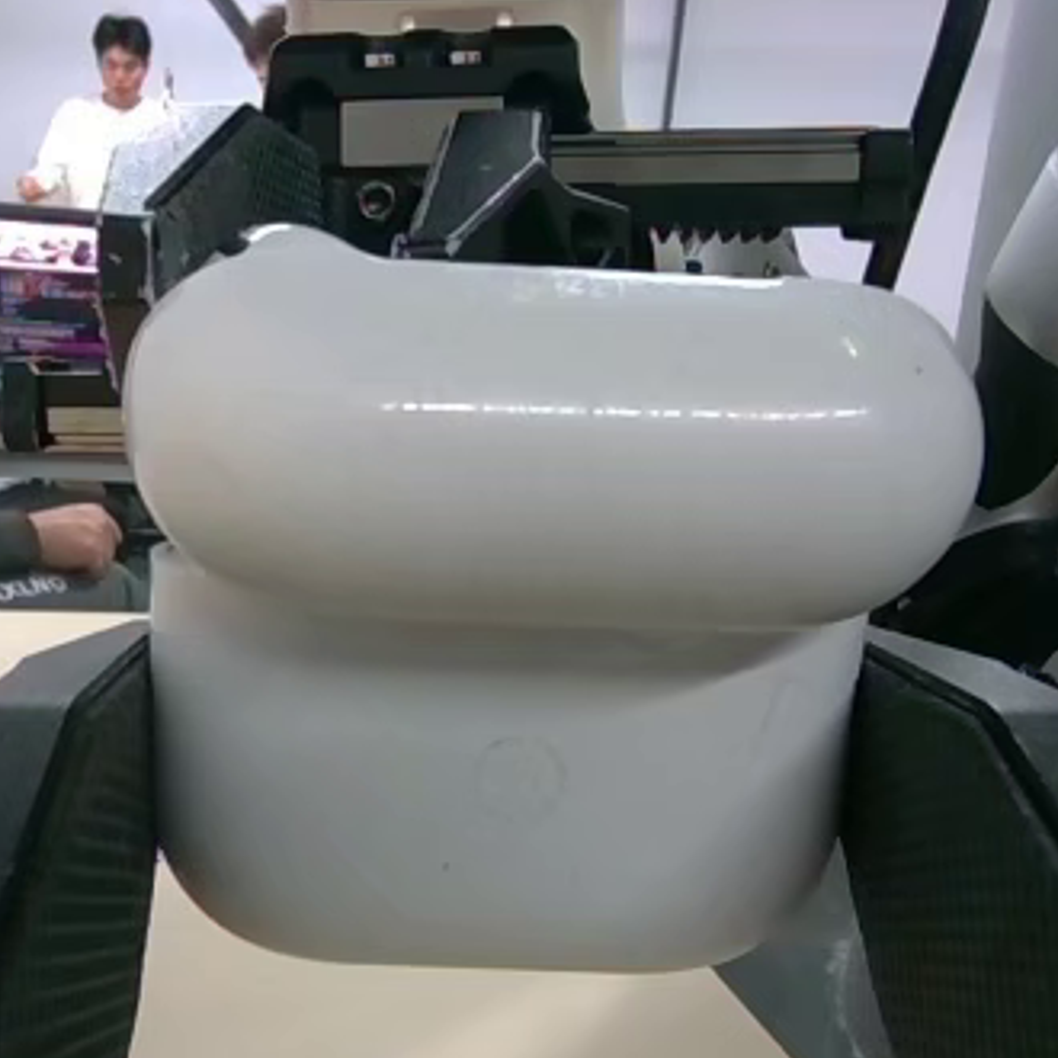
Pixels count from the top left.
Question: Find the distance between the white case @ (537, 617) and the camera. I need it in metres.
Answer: 0.081m

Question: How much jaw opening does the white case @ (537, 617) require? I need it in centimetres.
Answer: 5.0cm

